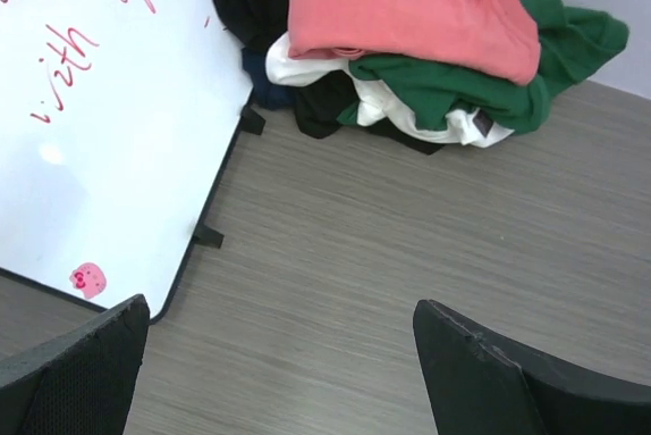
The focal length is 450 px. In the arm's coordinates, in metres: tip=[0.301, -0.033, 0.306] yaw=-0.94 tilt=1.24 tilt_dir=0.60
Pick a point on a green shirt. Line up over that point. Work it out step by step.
Green shirt: at (465, 88)
Going straight down, the gripper lands at: (263, 383)
Gap right in the image ≈ 0.171 m
Gap up in the image ≈ 0.241 m
Image right, in the arm's axes = (cos(yaw), sin(yaw)) = (cos(-0.94), sin(-0.94)) = (0.590, -0.808)
Image up, in the arm's axes = (-sin(yaw), cos(yaw)) = (0.808, 0.590)
Move = gap right × image right + gap up × image up = 0.171 × (0.590, -0.808) + 0.241 × (0.808, 0.590) = (0.296, 0.004) m
New position = tip + move = (0.301, -0.033) + (0.296, 0.004) = (0.597, -0.029) m
Distance to move = √(0.296² + 0.004²) = 0.296 m
Lined up before moving (within 0.02 m)? 0.296 ≥ 0.02, so no
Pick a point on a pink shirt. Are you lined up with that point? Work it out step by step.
Pink shirt: at (408, 25)
Going straight down, the gripper lands at: (263, 383)
Gap right in the image ≈ 0.112 m
Gap up in the image ≈ 0.274 m
Image right, in the arm's axes = (cos(yaw), sin(yaw)) = (cos(-0.94), sin(-0.94)) = (0.590, -0.808)
Image up, in the arm's axes = (-sin(yaw), cos(yaw)) = (0.808, 0.590)
Move = gap right × image right + gap up × image up = 0.112 × (0.590, -0.808) + 0.274 × (0.808, 0.590) = (0.287, 0.071) m
New position = tip + move = (0.301, -0.033) + (0.287, 0.071) = (0.588, 0.038) m
Distance to move = √(0.287² + 0.071²) = 0.296 m
Lined up (within 0.02 m)? 0.296 ≥ 0.02, so no
